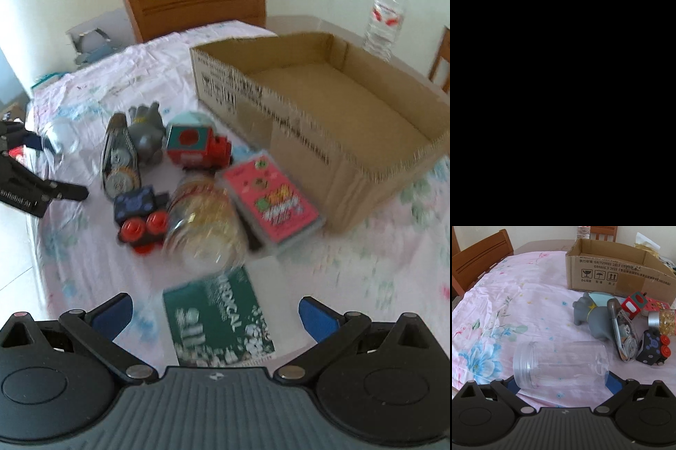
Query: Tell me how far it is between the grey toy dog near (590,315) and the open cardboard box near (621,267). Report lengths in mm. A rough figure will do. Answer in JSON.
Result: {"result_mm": 120}
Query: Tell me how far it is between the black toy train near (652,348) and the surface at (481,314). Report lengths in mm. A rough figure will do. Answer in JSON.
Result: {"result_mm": 302}
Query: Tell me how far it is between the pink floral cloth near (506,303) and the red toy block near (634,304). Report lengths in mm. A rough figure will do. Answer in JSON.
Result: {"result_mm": 228}
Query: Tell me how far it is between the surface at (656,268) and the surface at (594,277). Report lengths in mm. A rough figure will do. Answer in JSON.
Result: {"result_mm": 239}
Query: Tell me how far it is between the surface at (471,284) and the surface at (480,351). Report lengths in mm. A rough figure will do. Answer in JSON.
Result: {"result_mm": 380}
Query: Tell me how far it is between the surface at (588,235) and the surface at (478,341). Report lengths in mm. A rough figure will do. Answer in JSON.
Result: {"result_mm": 576}
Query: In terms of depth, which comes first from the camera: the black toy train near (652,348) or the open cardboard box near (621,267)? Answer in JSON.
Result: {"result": "black toy train"}
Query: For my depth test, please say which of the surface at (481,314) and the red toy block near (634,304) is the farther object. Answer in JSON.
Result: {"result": "surface at (481,314)"}
